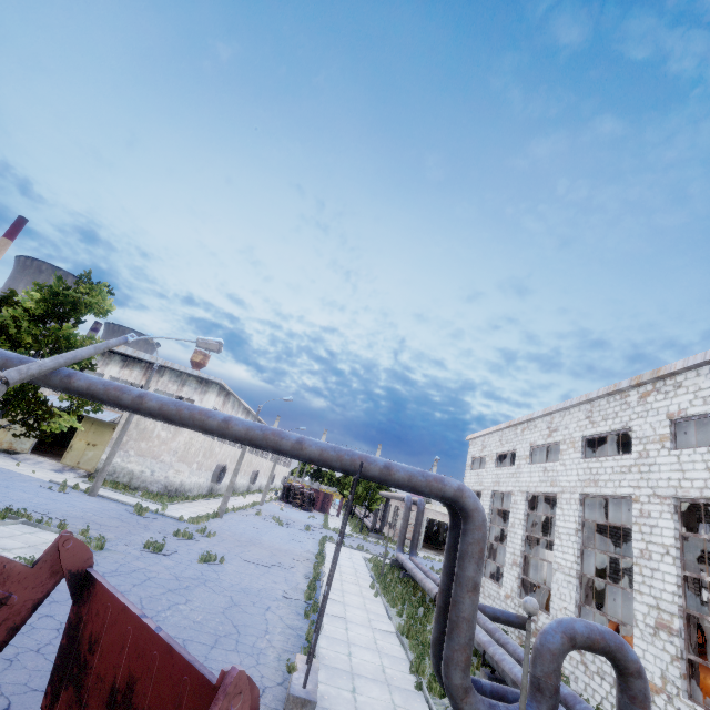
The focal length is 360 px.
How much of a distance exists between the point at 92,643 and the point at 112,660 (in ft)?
1.45

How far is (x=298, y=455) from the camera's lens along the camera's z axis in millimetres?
8578

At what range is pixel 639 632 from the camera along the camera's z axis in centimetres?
1110

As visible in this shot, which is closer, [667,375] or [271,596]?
[667,375]

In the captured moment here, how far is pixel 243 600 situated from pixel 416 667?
6.08 meters

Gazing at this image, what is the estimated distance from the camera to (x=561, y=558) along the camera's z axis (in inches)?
607

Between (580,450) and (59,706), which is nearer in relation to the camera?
(59,706)

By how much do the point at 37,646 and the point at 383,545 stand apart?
35632mm

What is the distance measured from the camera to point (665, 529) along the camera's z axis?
11195mm

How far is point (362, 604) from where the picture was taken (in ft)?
52.3

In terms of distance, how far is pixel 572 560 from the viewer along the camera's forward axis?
48.4 feet

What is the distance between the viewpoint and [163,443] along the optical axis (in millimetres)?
29062

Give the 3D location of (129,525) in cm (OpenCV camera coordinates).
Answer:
(-1130, 852, 1777)

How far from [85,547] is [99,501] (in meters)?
21.5

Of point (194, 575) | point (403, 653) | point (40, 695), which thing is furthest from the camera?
point (194, 575)

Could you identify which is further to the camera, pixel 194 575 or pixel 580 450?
pixel 580 450

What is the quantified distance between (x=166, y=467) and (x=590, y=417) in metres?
29.2

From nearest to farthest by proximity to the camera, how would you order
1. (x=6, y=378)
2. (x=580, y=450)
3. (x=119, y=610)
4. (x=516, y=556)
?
(x=119, y=610) < (x=6, y=378) < (x=580, y=450) < (x=516, y=556)

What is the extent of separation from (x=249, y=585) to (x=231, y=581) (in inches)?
28.3

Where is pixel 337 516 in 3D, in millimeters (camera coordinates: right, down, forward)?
(-2746, 25775, 56688)

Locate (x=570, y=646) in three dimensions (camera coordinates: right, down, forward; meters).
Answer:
(4.59, 6.19, 7.55)

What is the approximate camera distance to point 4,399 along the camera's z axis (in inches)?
550

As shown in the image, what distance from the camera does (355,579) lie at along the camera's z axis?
65.3 ft
